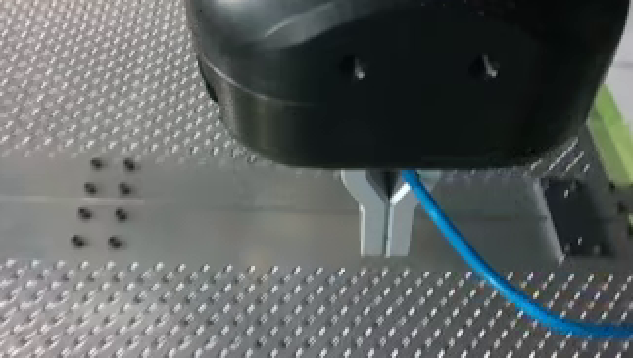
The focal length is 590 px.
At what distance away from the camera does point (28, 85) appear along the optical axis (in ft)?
2.110

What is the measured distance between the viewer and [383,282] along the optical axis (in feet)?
1.731

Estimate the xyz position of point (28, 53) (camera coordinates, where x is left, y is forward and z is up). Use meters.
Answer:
(0.313, 0.674, 0.136)

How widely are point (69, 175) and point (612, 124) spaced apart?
59.6 cm

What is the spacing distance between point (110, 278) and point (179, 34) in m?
0.333

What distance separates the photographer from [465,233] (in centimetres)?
57.2

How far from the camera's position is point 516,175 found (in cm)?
62.8

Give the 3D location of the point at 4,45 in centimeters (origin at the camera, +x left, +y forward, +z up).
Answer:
(34.0, 67.7, 14.5)

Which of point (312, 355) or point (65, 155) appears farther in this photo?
point (65, 155)

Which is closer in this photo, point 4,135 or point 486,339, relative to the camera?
point 486,339

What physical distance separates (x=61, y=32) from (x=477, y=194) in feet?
1.632

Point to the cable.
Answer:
(510,294)

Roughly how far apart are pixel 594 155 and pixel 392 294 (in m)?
0.307

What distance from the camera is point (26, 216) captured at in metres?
0.540

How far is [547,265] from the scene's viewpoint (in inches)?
21.94

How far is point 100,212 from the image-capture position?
549mm

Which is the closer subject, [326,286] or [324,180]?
[326,286]

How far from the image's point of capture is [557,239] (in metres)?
0.573
